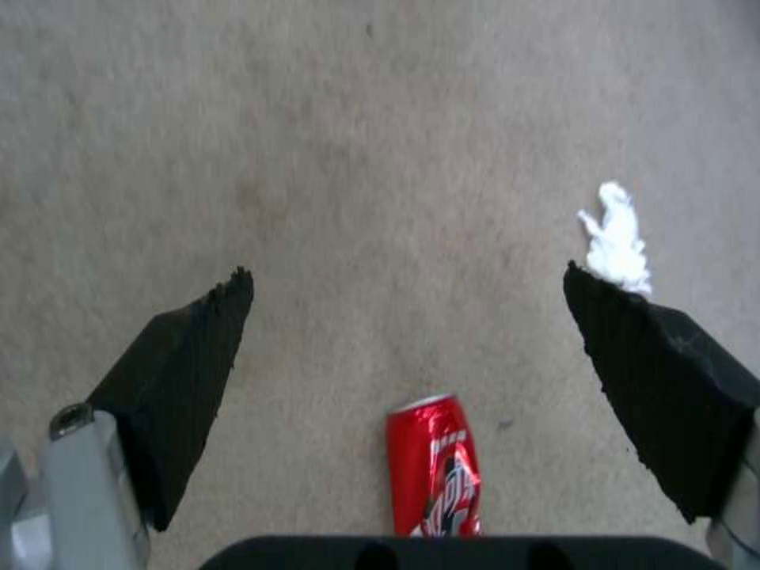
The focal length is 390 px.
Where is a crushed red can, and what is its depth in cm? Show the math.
Location: (434, 468)
Edge pixels: (390, 472), (477, 464)
Size in the image = √((477 - 390)² + (472 - 464)²) = 87 px
Real size ≈ 6.0 cm
Depth = focal length × real size / size in the image = 390 × 6.0 / 87 = 26.9 cm
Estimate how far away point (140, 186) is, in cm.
25.0
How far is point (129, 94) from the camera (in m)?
0.260
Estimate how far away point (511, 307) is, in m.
0.366
